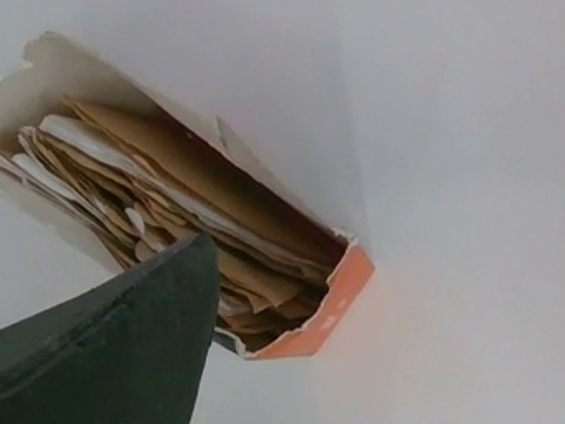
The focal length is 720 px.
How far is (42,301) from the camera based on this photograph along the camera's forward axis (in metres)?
0.397

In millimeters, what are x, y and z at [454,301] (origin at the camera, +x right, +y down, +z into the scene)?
(87, 46, 357)

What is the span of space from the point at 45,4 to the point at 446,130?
0.239m

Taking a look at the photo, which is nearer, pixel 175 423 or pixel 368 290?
pixel 175 423

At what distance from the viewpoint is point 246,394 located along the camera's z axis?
0.368 metres

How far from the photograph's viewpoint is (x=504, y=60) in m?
0.377

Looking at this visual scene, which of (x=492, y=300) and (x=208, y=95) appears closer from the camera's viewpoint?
(x=492, y=300)

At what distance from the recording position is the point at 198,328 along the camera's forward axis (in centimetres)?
14.4

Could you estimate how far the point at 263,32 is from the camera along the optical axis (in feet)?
1.332

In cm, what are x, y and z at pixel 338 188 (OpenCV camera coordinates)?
(3.0, -1.2, 38.0)

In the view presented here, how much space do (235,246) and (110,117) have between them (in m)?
0.067

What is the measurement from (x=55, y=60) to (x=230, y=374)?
0.573ft

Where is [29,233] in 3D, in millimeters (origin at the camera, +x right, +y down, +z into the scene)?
(-127, 10, 406)

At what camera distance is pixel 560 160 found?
14.18 inches

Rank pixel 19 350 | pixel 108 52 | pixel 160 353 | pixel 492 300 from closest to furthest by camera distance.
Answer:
pixel 19 350, pixel 160 353, pixel 492 300, pixel 108 52

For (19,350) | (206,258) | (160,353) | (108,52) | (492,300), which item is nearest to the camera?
(19,350)

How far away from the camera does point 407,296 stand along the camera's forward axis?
14.27 inches

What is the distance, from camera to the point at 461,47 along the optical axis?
0.383m

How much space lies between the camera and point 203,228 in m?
0.283

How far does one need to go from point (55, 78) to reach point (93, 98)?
0.015m

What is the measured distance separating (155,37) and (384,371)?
0.730 feet

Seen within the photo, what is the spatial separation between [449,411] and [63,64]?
23.1 centimetres

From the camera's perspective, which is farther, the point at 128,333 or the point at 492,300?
the point at 492,300
